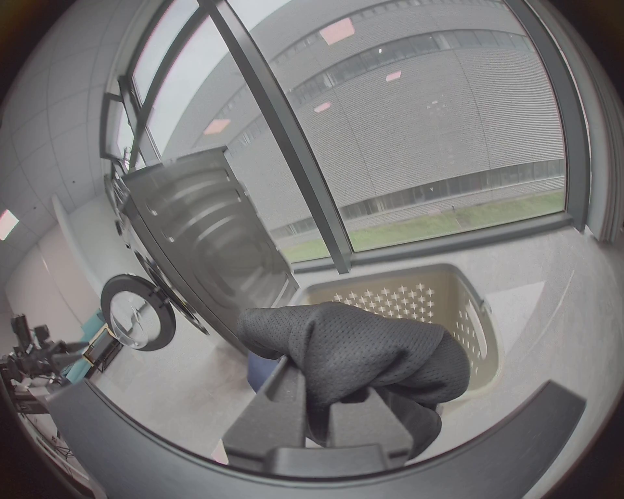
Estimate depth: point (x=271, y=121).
About 630mm.
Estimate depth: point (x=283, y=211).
About 1064mm.
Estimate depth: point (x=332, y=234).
About 858mm.
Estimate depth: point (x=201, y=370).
About 728mm.
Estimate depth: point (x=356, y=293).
About 398mm.
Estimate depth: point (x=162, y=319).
About 634mm.
